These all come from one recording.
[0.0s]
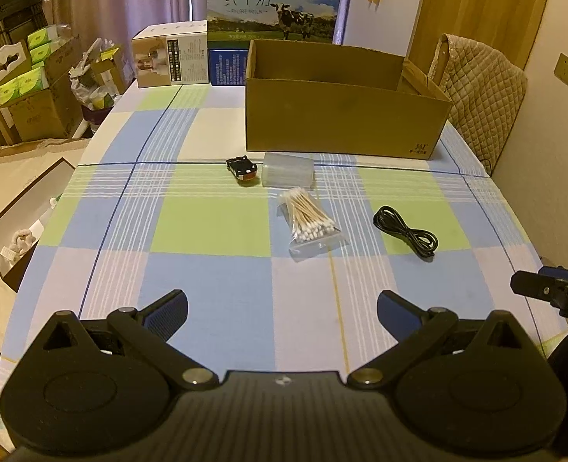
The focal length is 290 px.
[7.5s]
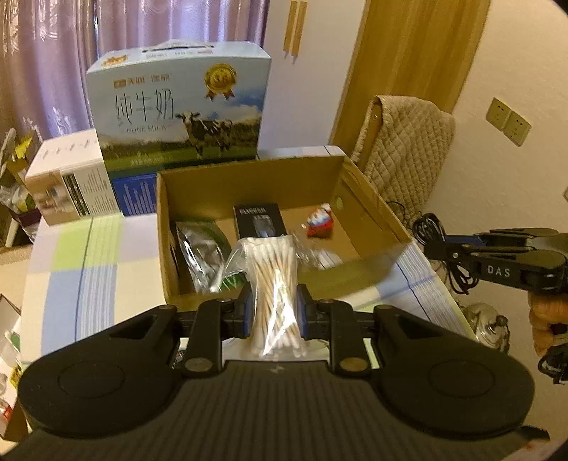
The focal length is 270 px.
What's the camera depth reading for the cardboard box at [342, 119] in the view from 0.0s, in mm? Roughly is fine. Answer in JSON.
{"result_mm": 411}
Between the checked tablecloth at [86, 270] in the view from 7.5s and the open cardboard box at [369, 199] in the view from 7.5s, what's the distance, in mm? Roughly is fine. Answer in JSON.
{"result_mm": 508}
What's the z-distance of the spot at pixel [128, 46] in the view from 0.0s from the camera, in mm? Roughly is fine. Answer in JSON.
{"result_mm": 1277}
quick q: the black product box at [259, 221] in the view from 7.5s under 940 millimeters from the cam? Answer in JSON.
{"result": true}
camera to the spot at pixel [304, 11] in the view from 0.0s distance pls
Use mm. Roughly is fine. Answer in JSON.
{"result_mm": 467}
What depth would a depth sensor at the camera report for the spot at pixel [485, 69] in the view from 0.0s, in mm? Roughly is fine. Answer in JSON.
{"result_mm": 650}
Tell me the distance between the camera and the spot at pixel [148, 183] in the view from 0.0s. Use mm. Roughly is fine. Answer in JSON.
{"result_mm": 397}
